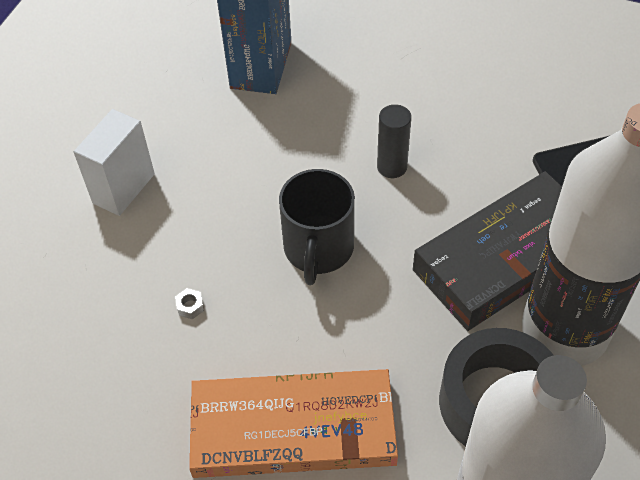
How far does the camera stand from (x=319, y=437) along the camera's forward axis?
0.852 meters

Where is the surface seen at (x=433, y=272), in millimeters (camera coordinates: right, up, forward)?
(114, -33, 937)

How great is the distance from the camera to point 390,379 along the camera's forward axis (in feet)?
2.985

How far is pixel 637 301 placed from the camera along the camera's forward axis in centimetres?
95.3

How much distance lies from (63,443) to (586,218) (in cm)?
51.8

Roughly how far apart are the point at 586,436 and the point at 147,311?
1.659ft

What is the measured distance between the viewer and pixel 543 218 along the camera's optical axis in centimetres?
96.7

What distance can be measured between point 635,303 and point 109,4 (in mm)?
757

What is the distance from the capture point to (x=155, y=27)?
1.200 metres

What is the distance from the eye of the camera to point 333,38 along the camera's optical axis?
1.181 meters

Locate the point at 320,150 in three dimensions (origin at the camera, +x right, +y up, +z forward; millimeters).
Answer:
(1, 103, 1077)

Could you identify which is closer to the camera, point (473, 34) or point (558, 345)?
point (558, 345)

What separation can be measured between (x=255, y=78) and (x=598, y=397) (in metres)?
0.532

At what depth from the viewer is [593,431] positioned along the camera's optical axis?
1.981ft

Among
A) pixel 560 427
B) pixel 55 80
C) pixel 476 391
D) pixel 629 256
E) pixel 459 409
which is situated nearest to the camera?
pixel 560 427

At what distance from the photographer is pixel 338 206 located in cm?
99.3

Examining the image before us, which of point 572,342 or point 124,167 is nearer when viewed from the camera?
point 572,342
